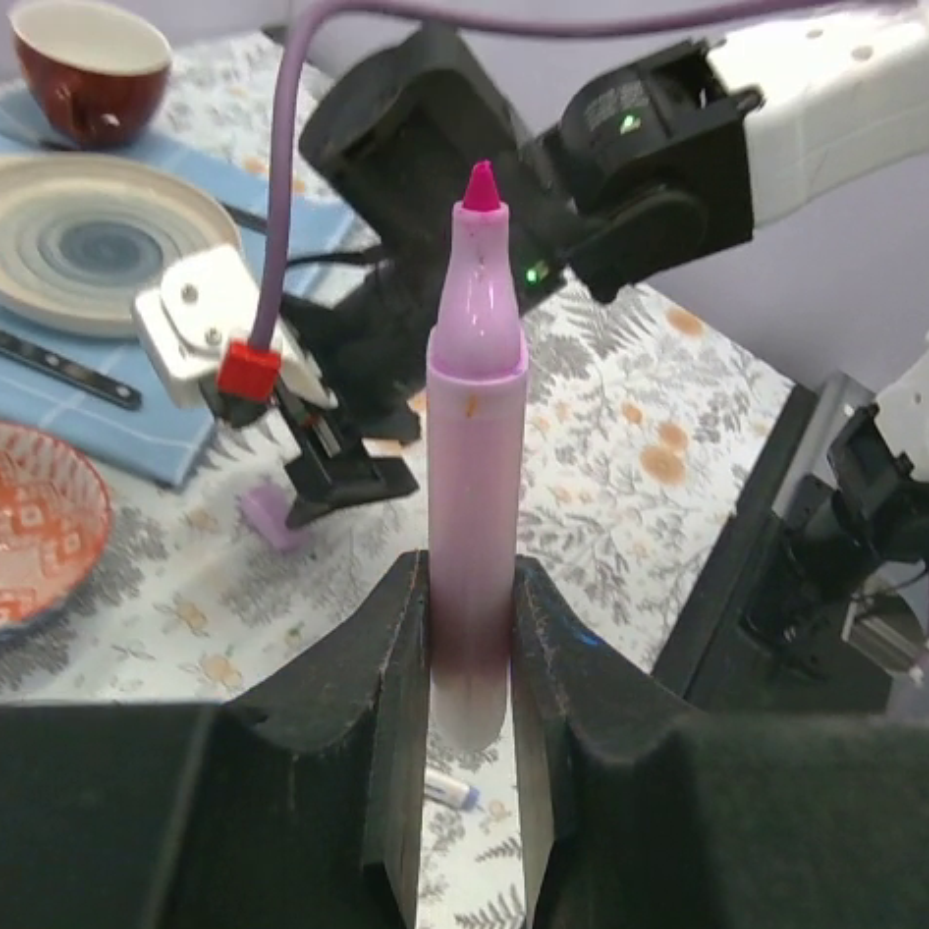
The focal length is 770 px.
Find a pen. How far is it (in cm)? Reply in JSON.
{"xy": [476, 372], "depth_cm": 10.2}
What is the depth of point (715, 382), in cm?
71.6
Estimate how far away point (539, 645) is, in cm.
9.7
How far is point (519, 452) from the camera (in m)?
0.114
